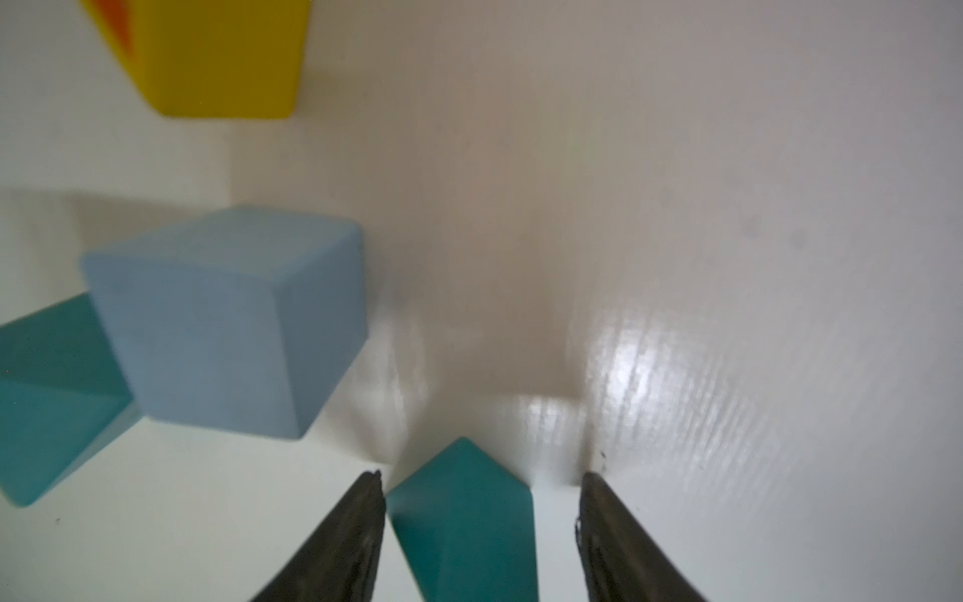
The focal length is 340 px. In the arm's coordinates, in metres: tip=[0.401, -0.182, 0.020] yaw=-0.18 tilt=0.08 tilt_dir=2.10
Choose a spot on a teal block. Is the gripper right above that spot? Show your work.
Teal block: pixel (443, 515)
Where the gripper would land: (481, 471)
Offset right in the image ≈ -0.008 m
Offset up in the image ≈ 0.012 m (measured parallel to the ground, though from here the point appears below the landing spot)
Image right, in the arm's axes = (cos(yaw), sin(yaw)) = (cos(-0.18), sin(-0.18)) = (0.984, -0.179)
Image up, in the arm's axes = (-sin(yaw), cos(yaw)) = (0.179, 0.984)
Move = offset right × image right + offset up × image up = -0.008 × (0.984, -0.179) + 0.012 × (0.179, 0.984) = (-0.006, 0.013) m
Goal = tip + move = (0.401, -0.182) + (-0.006, 0.013) = (0.395, -0.169) m
Distance to move = √((-0.006)² + 0.013²) = 0.014 m
Lined up (within 0.02 m)? 0.014 < 0.02, so yes
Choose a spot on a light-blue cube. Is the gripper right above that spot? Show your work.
Light-blue cube: pixel (228, 297)
Where the gripper would land: (481, 471)
Offset right in the image ≈ -0.034 m
Offset up in the image ≈ 0.066 m
Image right, in the arm's axes = (cos(yaw), sin(yaw)) = (cos(-0.18), sin(-0.18)) = (0.984, -0.179)
Image up, in the arm's axes = (-sin(yaw), cos(yaw)) = (0.179, 0.984)
Move = offset right × image right + offset up × image up = -0.034 × (0.984, -0.179) + 0.066 × (0.179, 0.984) = (-0.022, 0.071) m
Goal = tip + move = (0.401, -0.182) + (-0.022, 0.071) = (0.379, -0.111) m
Distance to move = √((-0.022)² + 0.071²) = 0.074 m
Lined up (within 0.02 m)? 0.074 ≥ 0.02, so no
